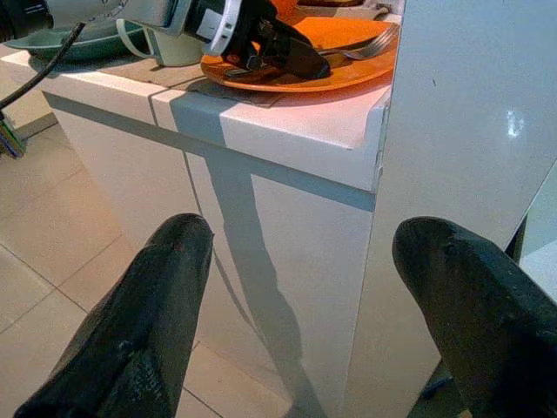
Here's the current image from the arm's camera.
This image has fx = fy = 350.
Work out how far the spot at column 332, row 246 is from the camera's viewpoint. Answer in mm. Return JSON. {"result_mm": 341}
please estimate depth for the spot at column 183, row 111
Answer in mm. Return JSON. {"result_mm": 330}
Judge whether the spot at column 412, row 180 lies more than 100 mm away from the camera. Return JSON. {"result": true}
